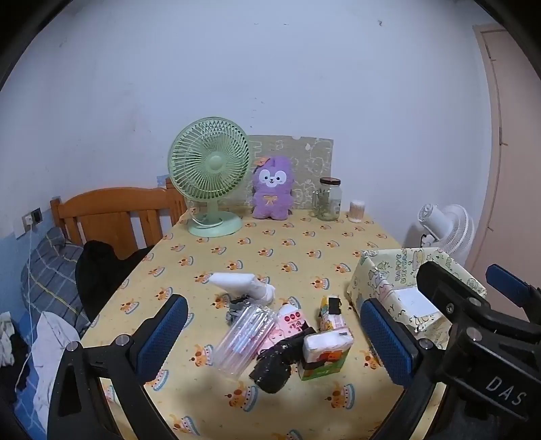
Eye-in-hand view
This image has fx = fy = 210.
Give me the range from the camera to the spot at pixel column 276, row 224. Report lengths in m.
about 0.666 m

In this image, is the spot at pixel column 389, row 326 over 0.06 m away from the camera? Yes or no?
yes

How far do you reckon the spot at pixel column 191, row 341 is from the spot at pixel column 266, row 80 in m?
about 0.796 m

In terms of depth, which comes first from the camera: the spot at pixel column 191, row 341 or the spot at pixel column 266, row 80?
the spot at pixel column 191, row 341

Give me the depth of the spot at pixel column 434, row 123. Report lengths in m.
about 0.638 m

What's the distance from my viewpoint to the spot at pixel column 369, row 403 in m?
about 0.171 m

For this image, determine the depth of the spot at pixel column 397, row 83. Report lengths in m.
about 0.577 m

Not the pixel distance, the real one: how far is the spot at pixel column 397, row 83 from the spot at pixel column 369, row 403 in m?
about 1.022 m

